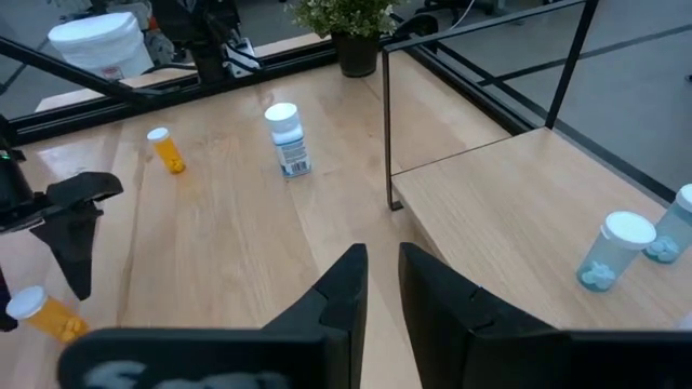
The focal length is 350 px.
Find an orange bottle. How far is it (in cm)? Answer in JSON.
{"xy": [35, 308], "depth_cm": 28.1}
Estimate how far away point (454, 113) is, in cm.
51.6
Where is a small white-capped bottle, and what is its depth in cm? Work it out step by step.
Pixel: (282, 117)
Edges: (278, 104), (300, 174)
Span in pixels = sqrt((300 - 278)**2 + (174 - 104)**2) = 73 px
Actual span ~ 9.0 cm
Distance = focal length * actual span / span in pixels = 350 * 9.0 / 73 = 43.2 cm
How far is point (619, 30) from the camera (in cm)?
251.7
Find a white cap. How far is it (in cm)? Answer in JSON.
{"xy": [628, 228], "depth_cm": 21.5}
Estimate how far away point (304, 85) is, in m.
0.630
